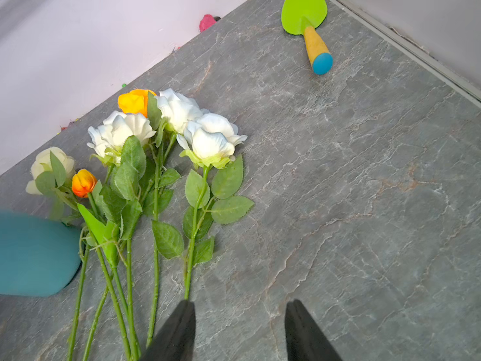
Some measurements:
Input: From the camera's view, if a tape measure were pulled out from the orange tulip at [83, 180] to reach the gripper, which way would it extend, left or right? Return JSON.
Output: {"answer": "right"}
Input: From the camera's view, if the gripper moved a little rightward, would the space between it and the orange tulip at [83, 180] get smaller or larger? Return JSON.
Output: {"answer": "larger"}
